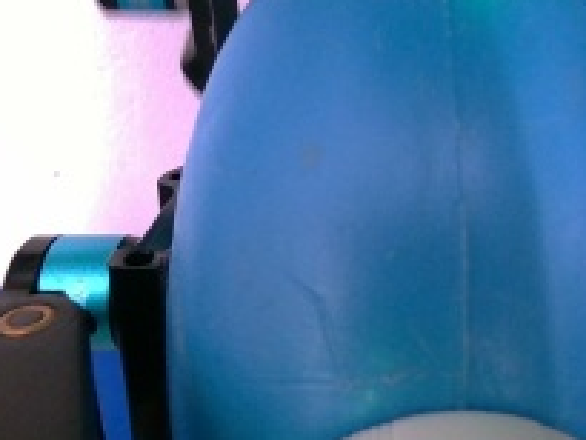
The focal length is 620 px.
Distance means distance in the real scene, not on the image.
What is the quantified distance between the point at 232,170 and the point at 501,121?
0.030m

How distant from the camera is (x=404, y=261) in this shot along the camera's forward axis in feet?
0.207

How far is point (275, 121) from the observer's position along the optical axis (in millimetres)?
69

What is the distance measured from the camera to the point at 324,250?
0.212ft

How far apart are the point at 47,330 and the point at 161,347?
0.058 ft

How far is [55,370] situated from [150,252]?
2.5cm

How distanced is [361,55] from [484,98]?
0.56 inches

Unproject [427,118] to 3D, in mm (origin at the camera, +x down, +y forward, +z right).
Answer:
(-11, 65, 14)

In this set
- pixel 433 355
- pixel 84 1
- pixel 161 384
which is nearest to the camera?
pixel 433 355

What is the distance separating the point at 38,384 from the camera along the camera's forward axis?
0.214 ft

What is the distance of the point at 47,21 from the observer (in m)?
0.282

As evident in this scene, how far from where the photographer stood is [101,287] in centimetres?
8.8

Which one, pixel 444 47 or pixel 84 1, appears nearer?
pixel 444 47

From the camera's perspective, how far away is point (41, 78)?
293 millimetres

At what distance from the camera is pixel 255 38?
0.075 m

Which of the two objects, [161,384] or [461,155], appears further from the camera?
[161,384]

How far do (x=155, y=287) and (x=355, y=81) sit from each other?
3.9 centimetres

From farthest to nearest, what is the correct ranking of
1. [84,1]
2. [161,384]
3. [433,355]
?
[84,1], [161,384], [433,355]

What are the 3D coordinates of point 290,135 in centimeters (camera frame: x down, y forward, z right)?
(-0.9, 6.8, 0.0)

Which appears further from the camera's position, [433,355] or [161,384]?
[161,384]

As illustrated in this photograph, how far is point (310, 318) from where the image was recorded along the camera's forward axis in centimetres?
6.4

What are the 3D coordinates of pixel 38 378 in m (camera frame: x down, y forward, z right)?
(0.016, 0.066, -0.026)
